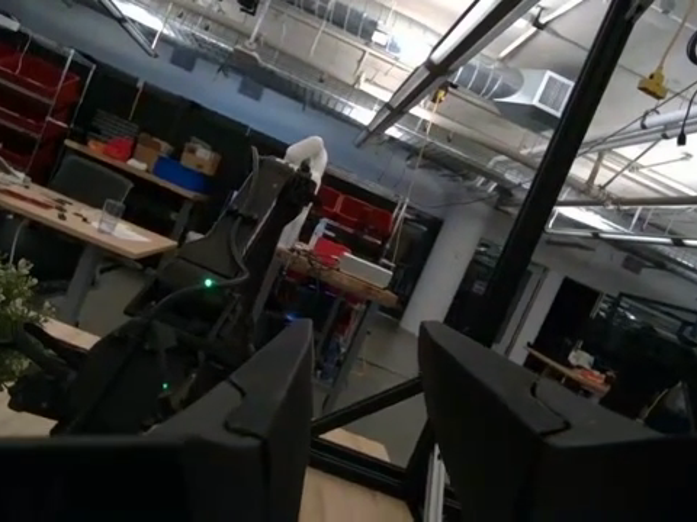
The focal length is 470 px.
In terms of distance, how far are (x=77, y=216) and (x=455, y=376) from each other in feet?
8.070

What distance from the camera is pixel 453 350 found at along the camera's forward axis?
0.089m

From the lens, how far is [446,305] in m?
5.282

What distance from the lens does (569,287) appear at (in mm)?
5482

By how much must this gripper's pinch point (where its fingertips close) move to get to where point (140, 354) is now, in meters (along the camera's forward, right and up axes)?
(0.230, -0.159, -0.049)

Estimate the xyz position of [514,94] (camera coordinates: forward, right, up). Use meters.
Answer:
(3.748, 1.301, 1.304)

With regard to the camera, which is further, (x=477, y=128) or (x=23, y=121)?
(x=477, y=128)

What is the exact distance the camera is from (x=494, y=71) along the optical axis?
3.693m

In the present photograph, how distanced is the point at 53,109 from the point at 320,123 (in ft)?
8.451

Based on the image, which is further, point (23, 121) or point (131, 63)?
point (131, 63)

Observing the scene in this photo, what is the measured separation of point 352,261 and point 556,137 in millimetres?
1949

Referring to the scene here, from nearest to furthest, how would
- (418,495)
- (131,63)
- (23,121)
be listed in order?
(418,495) → (23,121) → (131,63)

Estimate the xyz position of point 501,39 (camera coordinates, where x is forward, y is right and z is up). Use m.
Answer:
(3.819, 1.223, 1.773)

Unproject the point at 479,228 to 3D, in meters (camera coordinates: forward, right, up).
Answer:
(5.440, 1.492, 0.371)

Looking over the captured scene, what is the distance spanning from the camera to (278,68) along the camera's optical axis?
15.293ft

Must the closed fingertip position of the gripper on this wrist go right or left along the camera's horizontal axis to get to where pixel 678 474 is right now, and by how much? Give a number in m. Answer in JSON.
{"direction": "right", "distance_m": 0.022}

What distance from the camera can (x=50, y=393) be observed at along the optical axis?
1.235ft

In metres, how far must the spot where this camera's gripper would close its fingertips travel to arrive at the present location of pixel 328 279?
2.430

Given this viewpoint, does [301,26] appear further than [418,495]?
Yes

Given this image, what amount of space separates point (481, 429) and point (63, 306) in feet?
8.819

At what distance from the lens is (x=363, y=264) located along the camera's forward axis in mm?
2650

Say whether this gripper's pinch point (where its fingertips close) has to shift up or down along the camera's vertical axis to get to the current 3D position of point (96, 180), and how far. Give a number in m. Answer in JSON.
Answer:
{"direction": "up", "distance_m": 0.506}

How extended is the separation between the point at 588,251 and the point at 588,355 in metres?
1.213

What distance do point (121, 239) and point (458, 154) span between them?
3937mm

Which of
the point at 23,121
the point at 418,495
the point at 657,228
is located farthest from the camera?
the point at 657,228

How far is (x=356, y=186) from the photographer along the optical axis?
16.907ft

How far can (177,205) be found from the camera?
4412mm
